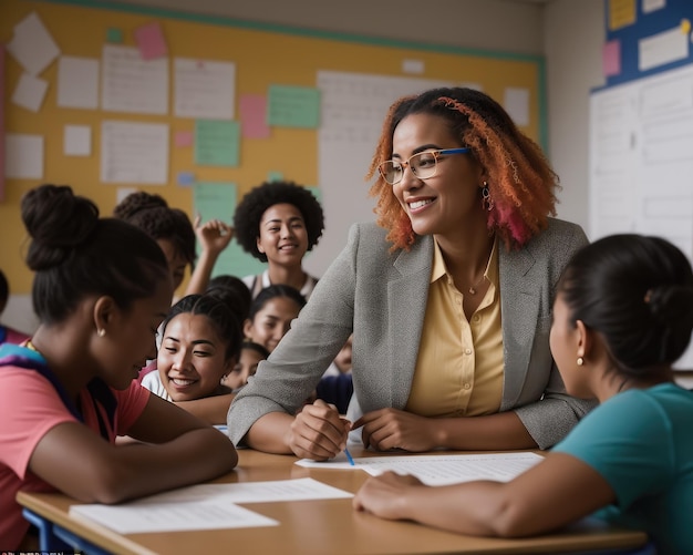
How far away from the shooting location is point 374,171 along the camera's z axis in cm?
215

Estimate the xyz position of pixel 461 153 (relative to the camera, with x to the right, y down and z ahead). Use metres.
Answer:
(0.24, -0.26, 1.96)

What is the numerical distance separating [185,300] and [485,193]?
3.28 ft

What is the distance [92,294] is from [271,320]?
176 centimetres

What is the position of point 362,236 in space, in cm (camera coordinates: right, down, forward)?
(3, -9, 198)

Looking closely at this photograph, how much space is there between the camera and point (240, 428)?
73.0 inches

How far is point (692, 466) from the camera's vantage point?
117cm

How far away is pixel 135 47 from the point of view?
15.3 ft

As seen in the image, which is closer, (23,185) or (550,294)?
(550,294)

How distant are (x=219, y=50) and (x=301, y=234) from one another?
5.96 feet

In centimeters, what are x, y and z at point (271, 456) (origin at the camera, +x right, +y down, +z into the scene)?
(-14, 33, 175)

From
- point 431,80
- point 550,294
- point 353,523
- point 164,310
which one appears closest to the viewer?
point 353,523

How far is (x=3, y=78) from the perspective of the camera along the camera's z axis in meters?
4.40

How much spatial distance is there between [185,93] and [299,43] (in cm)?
68

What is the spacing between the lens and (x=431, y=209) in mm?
1928

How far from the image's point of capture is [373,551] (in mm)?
1096

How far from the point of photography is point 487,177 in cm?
200

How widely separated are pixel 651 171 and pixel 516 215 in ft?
9.71

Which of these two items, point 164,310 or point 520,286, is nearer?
point 164,310

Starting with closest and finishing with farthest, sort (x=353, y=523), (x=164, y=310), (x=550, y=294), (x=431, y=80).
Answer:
(x=353, y=523) < (x=164, y=310) < (x=550, y=294) < (x=431, y=80)

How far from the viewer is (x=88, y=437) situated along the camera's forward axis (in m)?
1.32

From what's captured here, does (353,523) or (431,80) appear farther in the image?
(431,80)

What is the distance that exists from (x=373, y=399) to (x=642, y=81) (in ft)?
11.1
